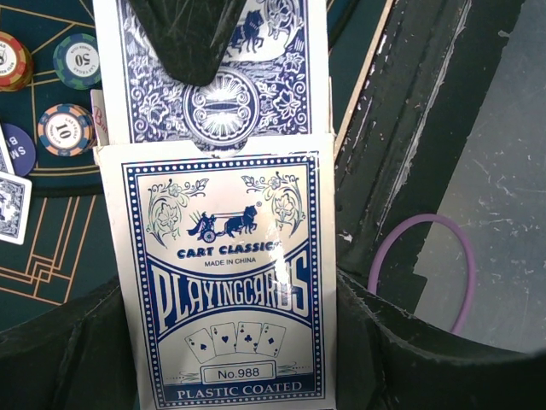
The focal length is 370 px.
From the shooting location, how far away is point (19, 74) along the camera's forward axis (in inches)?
10.80

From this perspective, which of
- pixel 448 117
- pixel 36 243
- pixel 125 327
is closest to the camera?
pixel 125 327

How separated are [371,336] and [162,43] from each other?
3.25 inches

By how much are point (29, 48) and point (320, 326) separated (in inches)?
13.12

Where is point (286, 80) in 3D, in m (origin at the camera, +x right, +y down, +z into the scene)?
(0.004, -0.035, 0.103)

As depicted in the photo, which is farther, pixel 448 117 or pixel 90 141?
pixel 448 117

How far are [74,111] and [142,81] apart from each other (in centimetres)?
22.8

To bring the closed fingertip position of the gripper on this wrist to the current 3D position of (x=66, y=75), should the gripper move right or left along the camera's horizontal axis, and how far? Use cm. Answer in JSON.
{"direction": "left", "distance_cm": 15.0}

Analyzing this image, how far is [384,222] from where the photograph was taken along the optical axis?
1.166 feet

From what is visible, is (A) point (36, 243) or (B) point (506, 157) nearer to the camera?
(A) point (36, 243)

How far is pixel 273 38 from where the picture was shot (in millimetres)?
101

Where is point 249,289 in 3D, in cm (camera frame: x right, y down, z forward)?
(-0.7, 2.5, 10.7)

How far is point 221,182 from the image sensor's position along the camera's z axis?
102mm

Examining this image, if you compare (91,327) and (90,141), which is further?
(90,141)

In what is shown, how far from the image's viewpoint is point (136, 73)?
0.096 meters

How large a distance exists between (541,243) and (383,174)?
0.606 ft

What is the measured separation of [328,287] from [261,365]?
0.103ft

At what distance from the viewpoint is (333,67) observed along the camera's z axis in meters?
0.329

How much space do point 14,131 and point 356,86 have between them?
29.8cm

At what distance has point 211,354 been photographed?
0.355ft

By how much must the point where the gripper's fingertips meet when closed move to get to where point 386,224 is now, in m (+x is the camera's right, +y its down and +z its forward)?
(0.123, -0.007, 0.208)

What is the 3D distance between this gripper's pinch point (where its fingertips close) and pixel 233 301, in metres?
0.041

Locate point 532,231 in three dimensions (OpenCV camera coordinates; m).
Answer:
(0.261, 0.027, 0.377)

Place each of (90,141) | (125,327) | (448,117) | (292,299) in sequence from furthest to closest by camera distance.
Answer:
(448,117) → (90,141) → (292,299) → (125,327)

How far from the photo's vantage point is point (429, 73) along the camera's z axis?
13.34 inches

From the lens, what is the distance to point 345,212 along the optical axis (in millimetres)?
351

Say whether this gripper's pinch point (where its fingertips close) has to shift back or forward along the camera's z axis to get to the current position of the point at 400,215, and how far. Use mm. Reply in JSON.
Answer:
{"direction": "forward", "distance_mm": 208}
